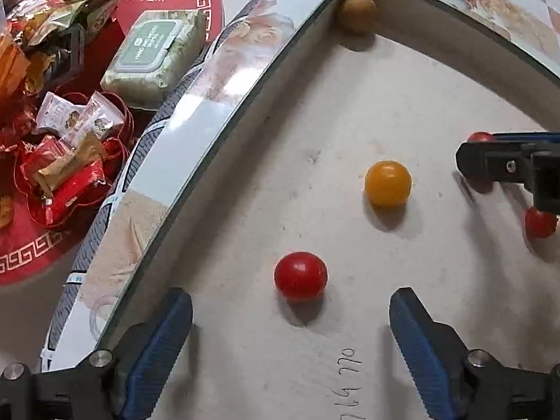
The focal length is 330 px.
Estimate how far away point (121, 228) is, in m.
0.146
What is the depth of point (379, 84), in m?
0.175
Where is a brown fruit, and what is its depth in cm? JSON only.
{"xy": [358, 13], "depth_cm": 17.0}
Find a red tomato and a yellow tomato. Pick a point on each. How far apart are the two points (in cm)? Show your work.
Red tomato: at (300, 276), depth ≈ 11.9 cm
Yellow tomato: at (388, 183), depth ≈ 13.4 cm
Gap across the image ≈ 5.1 cm
Depth gap = 13.4 − 11.9 = 1.5 cm
Distance = √(gap across the image² + depth gap²) = √(5.1² + 1.5²) = 5.3 cm
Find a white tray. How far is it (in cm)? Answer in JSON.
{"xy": [474, 66], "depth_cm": 18.6}
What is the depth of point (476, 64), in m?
0.185
